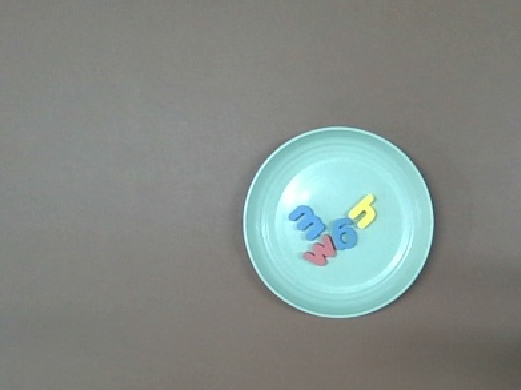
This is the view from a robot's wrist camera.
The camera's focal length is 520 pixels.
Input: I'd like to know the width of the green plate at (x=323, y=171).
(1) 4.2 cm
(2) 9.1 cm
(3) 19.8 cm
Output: (3)
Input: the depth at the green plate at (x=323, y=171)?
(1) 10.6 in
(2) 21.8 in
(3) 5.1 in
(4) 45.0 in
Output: (2)
